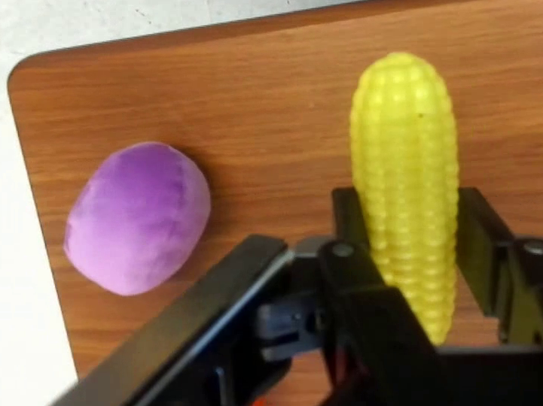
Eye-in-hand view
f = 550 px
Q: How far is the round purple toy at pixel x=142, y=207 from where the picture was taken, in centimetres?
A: 23.1
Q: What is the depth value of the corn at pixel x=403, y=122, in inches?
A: 6.1
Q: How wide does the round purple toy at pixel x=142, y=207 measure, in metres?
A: 0.053
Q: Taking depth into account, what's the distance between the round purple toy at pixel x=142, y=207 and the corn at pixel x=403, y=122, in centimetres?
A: 12.6
